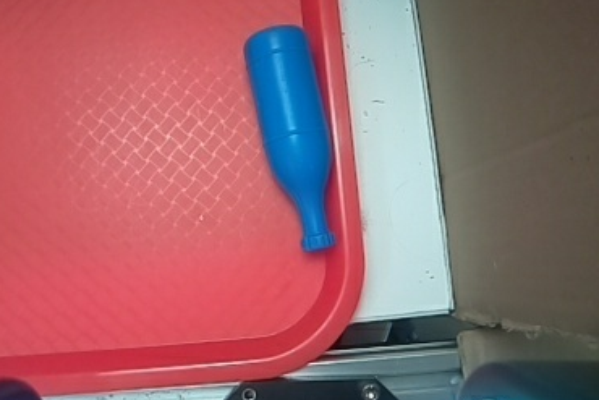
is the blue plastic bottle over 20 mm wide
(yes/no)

yes

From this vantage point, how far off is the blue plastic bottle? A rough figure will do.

~263 mm

